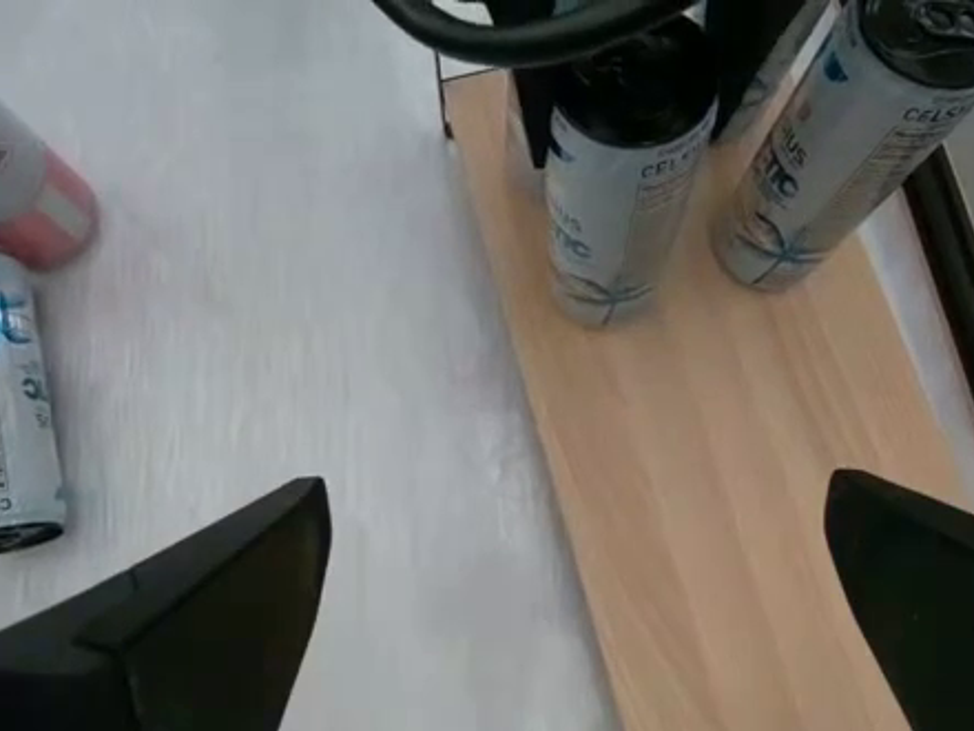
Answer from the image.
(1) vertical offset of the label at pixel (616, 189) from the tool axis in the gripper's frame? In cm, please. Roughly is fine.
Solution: 4 cm up.
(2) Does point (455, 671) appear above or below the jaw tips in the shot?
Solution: Below.
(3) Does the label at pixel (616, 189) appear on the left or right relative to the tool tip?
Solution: Right.
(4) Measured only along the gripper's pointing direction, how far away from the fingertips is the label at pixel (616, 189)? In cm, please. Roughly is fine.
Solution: Approx. 16 cm.
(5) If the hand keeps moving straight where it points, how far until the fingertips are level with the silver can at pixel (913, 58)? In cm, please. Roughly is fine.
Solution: Approx. 16 cm.
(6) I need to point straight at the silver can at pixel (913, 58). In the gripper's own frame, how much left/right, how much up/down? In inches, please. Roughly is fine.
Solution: 5 in to the right / 3 in up.
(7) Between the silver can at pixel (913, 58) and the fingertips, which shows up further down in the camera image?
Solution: The fingertips.
